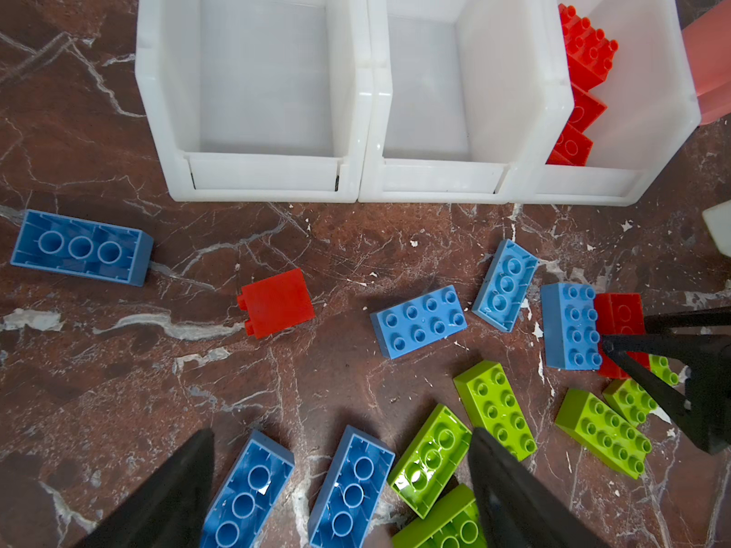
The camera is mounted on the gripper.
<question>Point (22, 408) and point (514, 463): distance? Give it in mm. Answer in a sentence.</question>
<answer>The actual distance between point (22, 408) and point (514, 463) is close to 263 mm.</answer>
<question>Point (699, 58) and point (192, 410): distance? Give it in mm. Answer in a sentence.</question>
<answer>The actual distance between point (699, 58) and point (192, 410) is close to 524 mm.</answer>
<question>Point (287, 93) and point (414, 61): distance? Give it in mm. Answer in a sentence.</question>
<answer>The actual distance between point (287, 93) and point (414, 61) is close to 117 mm.</answer>
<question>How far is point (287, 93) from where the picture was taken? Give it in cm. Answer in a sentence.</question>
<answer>In camera coordinates, point (287, 93) has a depth of 23.9 cm.</answer>
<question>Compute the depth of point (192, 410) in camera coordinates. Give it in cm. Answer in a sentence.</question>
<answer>The camera sees point (192, 410) at a depth of 19.4 cm.</answer>
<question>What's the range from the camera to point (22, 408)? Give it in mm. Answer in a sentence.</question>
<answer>The camera is separated from point (22, 408) by 169 mm.</answer>
